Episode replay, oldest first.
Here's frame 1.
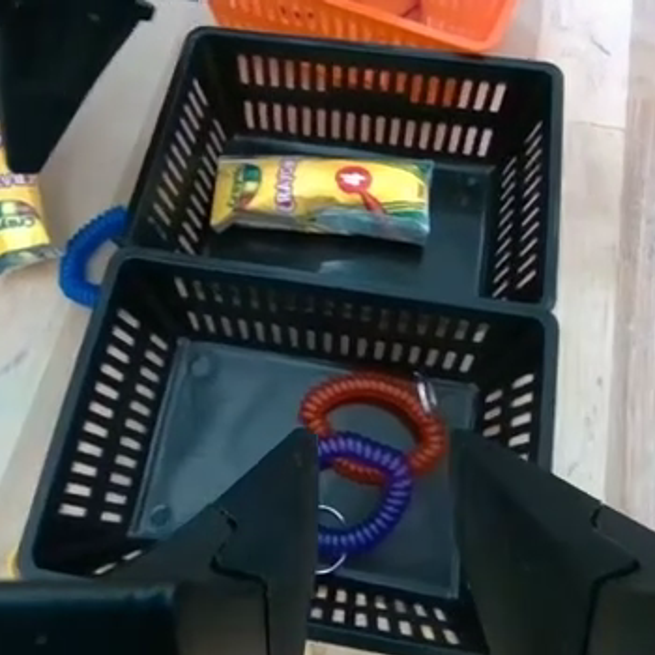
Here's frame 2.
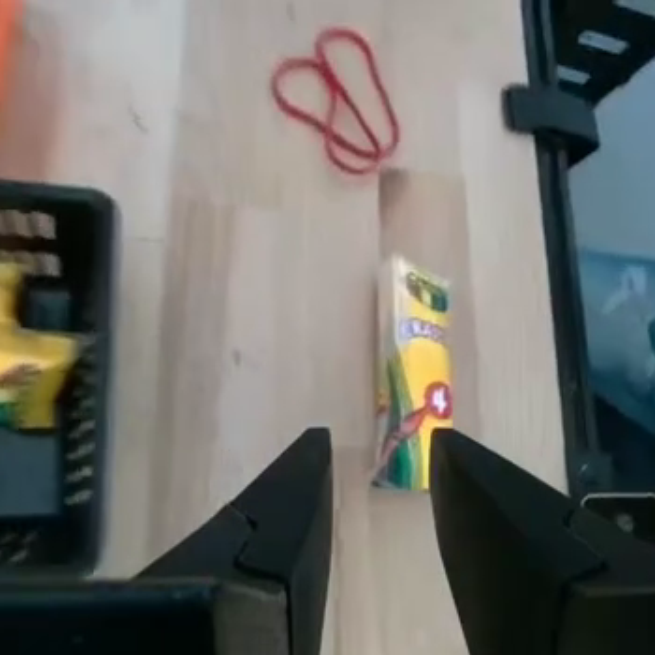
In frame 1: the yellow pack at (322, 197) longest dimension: 3.7 inches
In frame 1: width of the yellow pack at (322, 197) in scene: 1.3 inches
